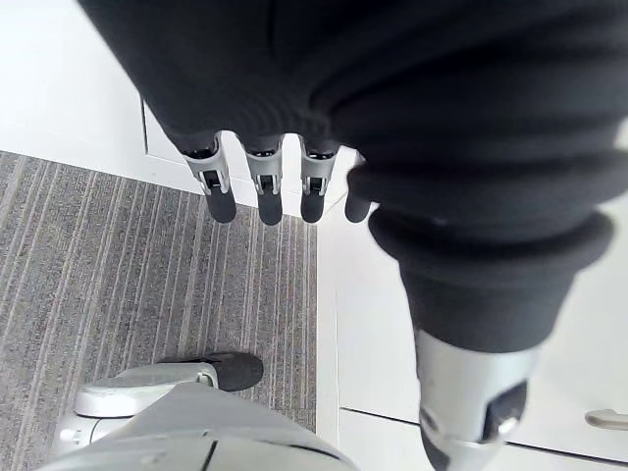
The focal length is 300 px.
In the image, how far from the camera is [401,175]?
0.211 feet

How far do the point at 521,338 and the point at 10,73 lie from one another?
0.729 meters

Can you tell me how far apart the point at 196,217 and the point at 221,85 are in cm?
69.9

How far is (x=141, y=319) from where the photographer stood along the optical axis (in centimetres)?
59.4

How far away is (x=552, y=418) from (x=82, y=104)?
0.765 m

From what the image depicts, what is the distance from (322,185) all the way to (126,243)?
0.610 metres

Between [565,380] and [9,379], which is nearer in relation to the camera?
[565,380]

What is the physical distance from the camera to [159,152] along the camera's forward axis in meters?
0.611

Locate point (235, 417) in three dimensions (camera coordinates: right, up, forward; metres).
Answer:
(-0.047, -0.095, 0.163)

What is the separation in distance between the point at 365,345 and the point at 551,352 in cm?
31.2

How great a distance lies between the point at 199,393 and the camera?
0.212 m

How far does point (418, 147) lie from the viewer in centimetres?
6.0

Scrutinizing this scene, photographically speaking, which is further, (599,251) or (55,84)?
(55,84)

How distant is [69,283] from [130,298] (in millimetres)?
109

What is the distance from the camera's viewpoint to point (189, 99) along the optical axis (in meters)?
0.076

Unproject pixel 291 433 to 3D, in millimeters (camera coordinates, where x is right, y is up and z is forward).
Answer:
(-15, -96, 151)

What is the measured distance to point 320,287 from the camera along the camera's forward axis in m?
0.757

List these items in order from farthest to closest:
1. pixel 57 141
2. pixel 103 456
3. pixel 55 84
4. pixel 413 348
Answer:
pixel 57 141 → pixel 55 84 → pixel 413 348 → pixel 103 456

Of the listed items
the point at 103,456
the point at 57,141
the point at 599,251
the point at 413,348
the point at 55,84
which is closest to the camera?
the point at 599,251

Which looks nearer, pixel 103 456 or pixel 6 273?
pixel 103 456

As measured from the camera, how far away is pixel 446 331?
0.073 metres

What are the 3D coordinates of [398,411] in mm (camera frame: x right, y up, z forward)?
(109, -236, 420)

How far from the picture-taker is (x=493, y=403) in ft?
0.269
